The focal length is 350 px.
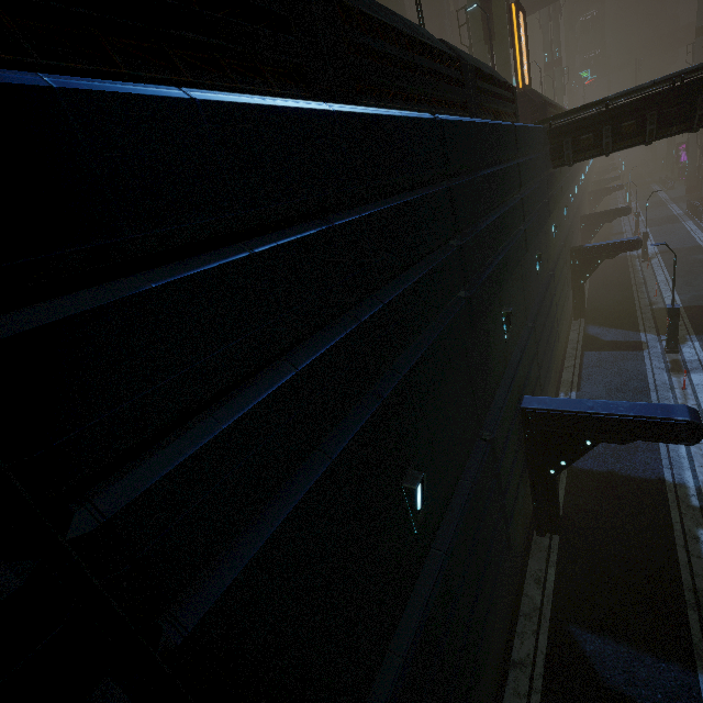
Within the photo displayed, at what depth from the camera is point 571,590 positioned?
9664 millimetres

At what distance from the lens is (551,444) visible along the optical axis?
9.57 m

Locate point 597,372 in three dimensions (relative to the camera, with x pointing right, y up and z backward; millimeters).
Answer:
(12703, -1108, -18188)

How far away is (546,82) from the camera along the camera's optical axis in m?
51.3

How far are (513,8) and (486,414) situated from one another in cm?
2240

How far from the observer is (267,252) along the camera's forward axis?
8.45ft

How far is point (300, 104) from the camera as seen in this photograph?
2908 mm

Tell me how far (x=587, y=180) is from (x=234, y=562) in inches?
2360

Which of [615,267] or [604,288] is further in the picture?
[615,267]

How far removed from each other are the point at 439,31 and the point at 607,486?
3984 cm

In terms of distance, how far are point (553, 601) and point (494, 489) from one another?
4998 millimetres

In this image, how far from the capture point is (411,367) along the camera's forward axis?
4414mm

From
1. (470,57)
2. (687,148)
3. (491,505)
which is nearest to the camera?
(491,505)

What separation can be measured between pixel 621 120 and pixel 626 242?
955 centimetres

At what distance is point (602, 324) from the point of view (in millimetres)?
22625

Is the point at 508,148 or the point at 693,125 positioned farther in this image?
the point at 693,125

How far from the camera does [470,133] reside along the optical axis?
646cm

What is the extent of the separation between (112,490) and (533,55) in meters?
103

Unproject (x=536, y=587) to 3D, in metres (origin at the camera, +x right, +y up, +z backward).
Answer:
(5.26, -6.69, -9.98)

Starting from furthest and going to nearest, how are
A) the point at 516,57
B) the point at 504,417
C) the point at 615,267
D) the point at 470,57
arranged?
the point at 615,267, the point at 516,57, the point at 470,57, the point at 504,417

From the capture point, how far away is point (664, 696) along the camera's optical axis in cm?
743

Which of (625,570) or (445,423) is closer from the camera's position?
(445,423)

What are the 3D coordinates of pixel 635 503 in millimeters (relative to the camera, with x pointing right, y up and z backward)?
(9189, -4923, -11375)
